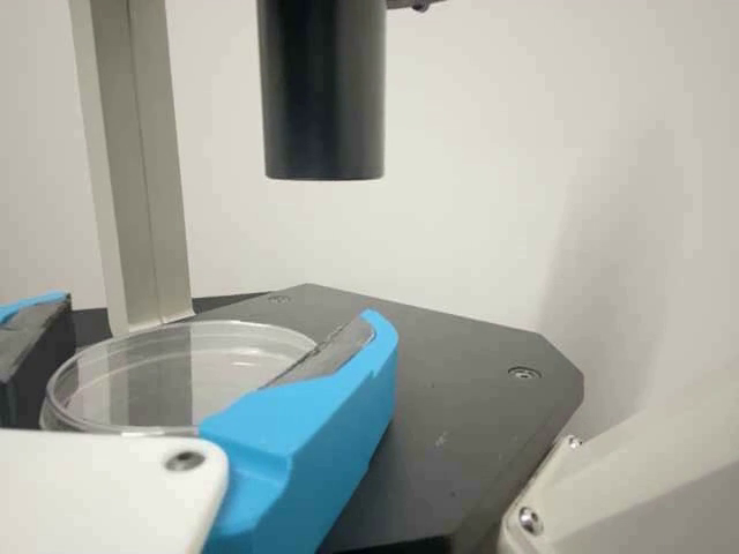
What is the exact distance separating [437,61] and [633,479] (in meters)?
0.44

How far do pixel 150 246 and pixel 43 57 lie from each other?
571mm

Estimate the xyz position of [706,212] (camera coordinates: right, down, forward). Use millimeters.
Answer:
(245, -47, 365)

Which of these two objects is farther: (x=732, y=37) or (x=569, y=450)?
(x=732, y=37)

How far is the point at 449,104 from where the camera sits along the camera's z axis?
1.651 feet

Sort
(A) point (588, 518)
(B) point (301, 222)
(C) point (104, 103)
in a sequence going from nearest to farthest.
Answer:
(A) point (588, 518) < (C) point (104, 103) < (B) point (301, 222)

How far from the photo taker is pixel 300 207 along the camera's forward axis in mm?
632

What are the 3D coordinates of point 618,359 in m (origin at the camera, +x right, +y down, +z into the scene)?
(0.213, 0.069, 0.426)

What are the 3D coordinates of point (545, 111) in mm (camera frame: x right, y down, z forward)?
(167, -154, 468)

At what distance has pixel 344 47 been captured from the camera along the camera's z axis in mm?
162

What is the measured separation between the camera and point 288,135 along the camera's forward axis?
0.17 meters

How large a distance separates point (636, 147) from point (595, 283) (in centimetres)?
11.4

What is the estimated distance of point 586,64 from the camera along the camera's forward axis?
17.22 inches

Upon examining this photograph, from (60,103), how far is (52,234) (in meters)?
0.20

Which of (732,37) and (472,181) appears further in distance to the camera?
(472,181)

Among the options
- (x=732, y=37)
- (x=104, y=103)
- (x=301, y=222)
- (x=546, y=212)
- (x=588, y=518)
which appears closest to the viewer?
(x=588, y=518)

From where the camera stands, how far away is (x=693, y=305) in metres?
0.38

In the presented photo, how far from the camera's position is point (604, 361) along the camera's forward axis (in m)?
0.43

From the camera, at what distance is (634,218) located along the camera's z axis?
40.6cm

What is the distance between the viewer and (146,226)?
10.03 inches

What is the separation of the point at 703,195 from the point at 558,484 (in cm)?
30.0

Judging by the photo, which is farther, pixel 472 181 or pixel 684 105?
pixel 472 181

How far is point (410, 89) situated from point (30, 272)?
66.0cm
